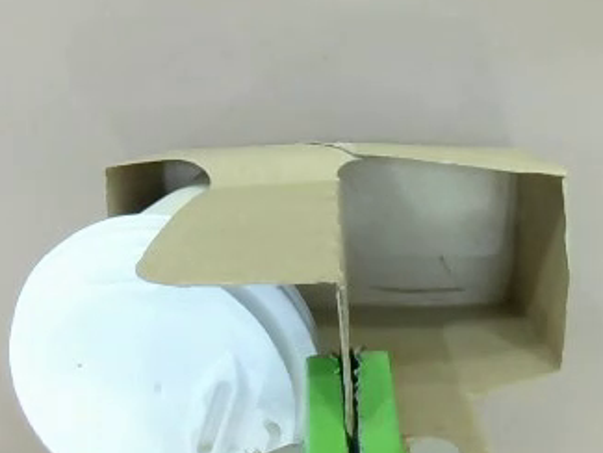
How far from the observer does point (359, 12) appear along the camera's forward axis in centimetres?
33.2

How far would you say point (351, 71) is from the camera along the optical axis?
0.34 meters

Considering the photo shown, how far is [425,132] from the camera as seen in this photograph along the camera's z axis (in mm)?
338

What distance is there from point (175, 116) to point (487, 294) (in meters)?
0.19

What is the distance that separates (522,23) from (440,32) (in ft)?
0.15

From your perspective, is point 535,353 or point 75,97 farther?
point 75,97

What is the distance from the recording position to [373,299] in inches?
13.77

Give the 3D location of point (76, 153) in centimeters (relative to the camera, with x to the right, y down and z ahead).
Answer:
(-12.1, -4.0, 34.8)

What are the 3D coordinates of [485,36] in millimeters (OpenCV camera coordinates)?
(95, -99, 330)

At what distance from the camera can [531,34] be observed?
0.33 meters

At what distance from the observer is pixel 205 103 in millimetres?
342

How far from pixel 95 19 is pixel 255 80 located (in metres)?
0.09

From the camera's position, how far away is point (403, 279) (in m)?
0.35

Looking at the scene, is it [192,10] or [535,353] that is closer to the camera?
[535,353]

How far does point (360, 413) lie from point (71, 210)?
0.26 metres

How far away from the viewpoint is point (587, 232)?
0.34m

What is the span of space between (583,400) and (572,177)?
0.416 feet

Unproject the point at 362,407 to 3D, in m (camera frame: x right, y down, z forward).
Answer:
(0.012, 0.037, 0.133)

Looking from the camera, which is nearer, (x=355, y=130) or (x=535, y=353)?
(x=535, y=353)

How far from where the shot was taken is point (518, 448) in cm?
35.6

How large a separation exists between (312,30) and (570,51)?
5.39 inches
